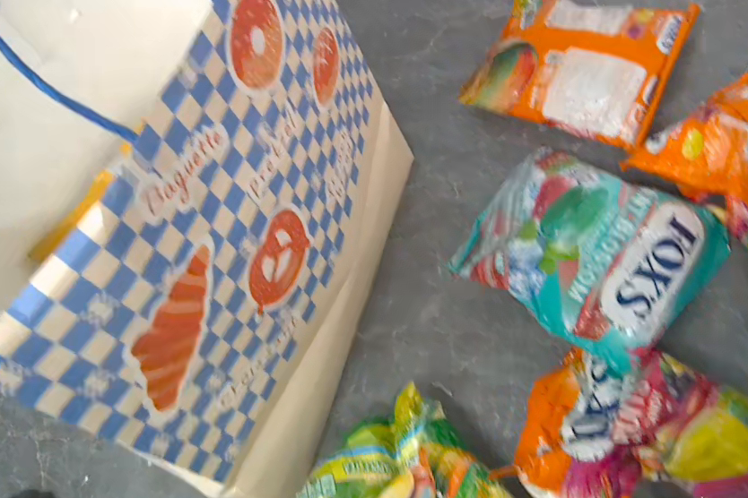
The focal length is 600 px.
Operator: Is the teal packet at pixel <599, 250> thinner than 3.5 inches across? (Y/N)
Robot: N
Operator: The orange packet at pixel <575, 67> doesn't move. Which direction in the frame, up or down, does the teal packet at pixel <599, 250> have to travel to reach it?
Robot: Up
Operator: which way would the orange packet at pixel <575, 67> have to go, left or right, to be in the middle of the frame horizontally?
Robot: Left
